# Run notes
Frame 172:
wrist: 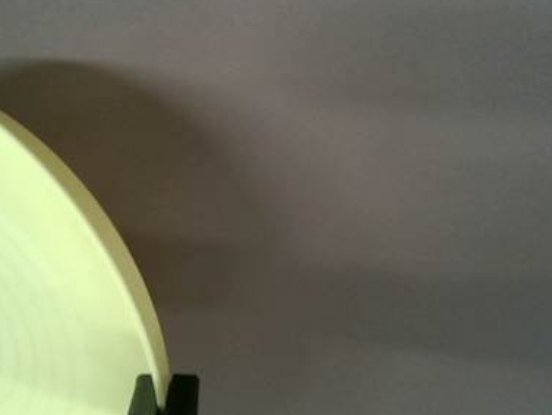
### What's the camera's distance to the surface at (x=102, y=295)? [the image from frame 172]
159 mm

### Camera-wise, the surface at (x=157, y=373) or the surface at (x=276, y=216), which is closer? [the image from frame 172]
the surface at (x=157, y=373)

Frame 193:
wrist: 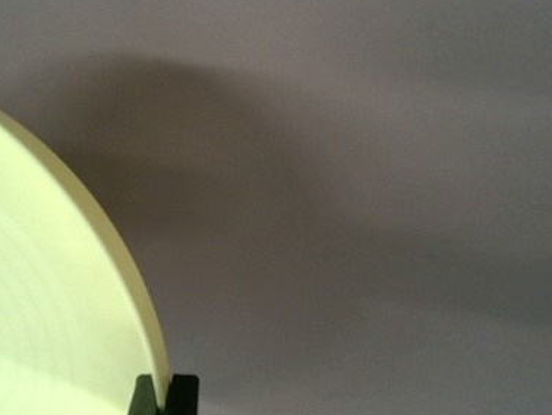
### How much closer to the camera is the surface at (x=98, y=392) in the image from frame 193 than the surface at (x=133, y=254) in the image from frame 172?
49 mm

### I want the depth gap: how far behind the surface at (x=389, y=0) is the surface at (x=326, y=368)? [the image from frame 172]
60 mm

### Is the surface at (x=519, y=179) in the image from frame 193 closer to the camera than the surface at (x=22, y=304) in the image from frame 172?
no

